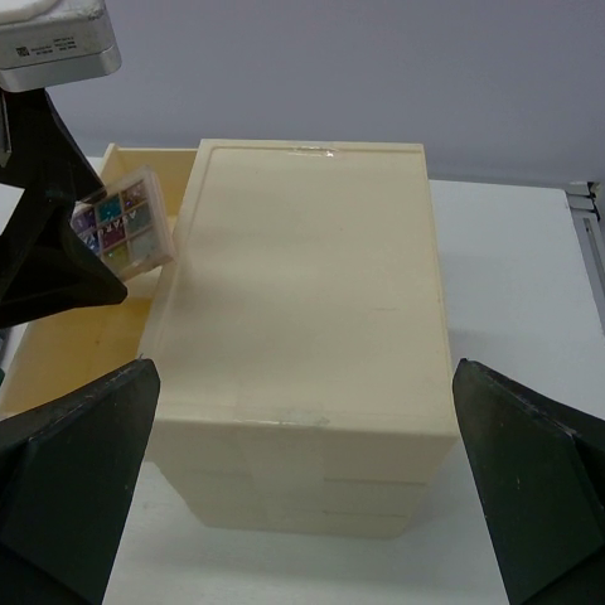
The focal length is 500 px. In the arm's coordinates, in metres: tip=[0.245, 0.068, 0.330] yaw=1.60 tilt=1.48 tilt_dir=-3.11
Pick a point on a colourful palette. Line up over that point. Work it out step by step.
Colourful palette: at (122, 226)
Going straight down, the gripper lands at: (311, 557)
Gap right in the image ≈ -0.107 m
Gap up in the image ≈ 0.135 m
Image right, in the arm's axes = (cos(yaw), sin(yaw)) = (cos(1.60), sin(1.60)) = (-0.029, 1.000)
Image up, in the arm's axes = (-sin(yaw), cos(yaw)) = (-1.000, -0.029)
Move = gap right × image right + gap up × image up = -0.107 × (-0.029, 1.000) + 0.135 × (-1.000, -0.029) = (-0.132, -0.111) m
Target = tip + move = (0.245, 0.068) + (-0.132, -0.111) = (0.113, -0.043) m
Distance to move = √((-0.132)² + (-0.111)²) = 0.172 m
Lined up already (within 0.02 m)? 0.172 ≥ 0.02, so no
